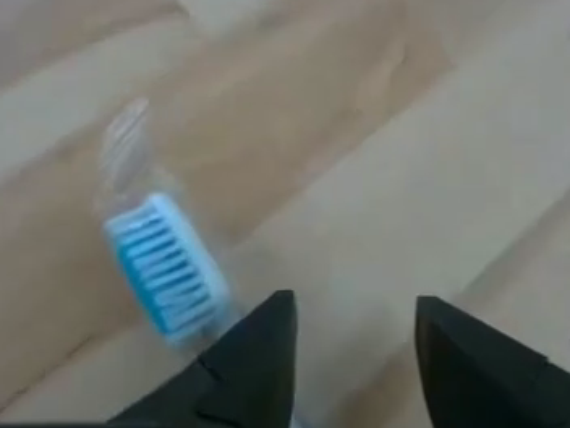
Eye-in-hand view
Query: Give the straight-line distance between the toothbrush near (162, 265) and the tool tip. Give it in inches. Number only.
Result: 1.6
